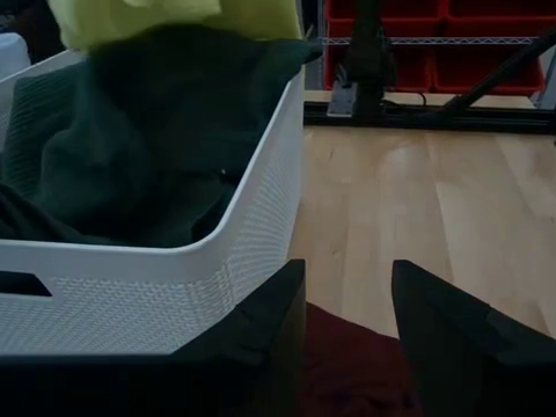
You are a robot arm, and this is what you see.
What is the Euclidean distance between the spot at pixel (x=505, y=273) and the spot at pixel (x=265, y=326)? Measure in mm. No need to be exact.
~478 mm
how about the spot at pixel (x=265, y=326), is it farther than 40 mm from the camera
yes
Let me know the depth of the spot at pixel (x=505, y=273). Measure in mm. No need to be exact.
~443 mm
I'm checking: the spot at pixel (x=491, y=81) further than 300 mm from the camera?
yes
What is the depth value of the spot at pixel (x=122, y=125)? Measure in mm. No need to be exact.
~327 mm
